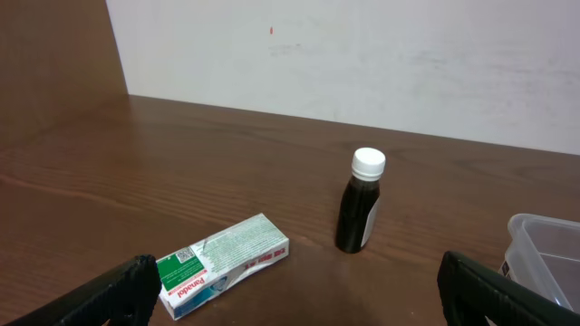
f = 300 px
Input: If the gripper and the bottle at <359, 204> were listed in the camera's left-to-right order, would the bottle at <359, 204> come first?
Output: No
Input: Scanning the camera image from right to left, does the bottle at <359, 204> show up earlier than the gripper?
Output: Yes
